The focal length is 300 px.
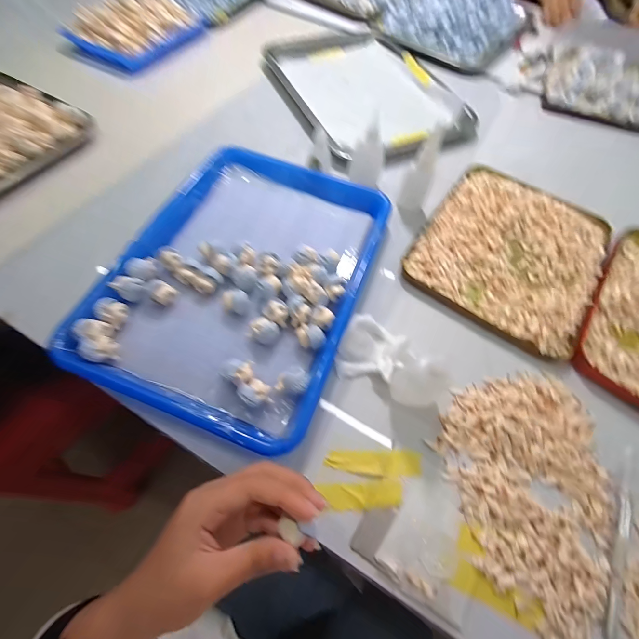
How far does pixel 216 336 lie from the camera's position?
0.30 metres

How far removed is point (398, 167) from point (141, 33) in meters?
0.52

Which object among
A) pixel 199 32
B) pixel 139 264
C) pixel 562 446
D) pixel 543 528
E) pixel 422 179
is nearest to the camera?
pixel 543 528

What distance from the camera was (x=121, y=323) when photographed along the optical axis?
0.978 ft

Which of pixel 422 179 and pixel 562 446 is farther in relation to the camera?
pixel 422 179

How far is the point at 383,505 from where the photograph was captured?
9.78 inches

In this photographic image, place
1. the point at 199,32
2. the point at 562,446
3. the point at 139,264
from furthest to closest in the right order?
the point at 199,32 > the point at 139,264 > the point at 562,446

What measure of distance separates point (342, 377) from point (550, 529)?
0.20 metres

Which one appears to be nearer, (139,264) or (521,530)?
(521,530)

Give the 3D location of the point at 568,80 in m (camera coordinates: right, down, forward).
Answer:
(0.451, -0.432, 0.544)

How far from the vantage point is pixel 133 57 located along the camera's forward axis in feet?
1.68

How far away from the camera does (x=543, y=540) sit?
0.774ft

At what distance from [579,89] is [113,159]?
774 mm

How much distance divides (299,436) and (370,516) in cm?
8.7

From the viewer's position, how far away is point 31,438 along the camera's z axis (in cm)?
56.2

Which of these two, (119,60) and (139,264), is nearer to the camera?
(139,264)

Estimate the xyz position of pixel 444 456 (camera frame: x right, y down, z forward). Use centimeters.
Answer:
(11.2, 12.3, 26.9)

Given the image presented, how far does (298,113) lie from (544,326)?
0.47 meters

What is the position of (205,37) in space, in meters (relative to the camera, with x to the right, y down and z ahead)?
(-0.218, -0.538, 0.573)

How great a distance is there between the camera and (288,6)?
655 mm

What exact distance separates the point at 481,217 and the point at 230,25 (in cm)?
63.5

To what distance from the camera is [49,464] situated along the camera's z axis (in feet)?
2.03

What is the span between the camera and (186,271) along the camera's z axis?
0.32 meters
